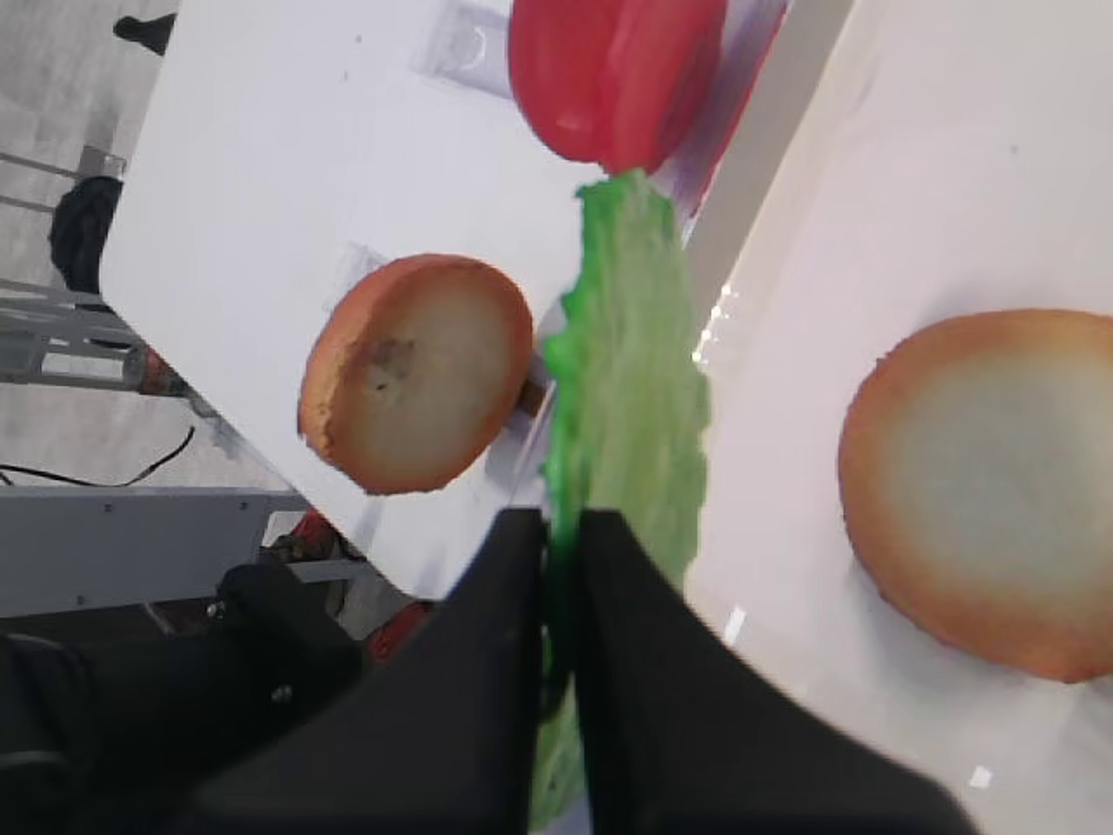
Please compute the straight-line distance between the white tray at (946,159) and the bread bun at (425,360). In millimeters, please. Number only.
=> 184
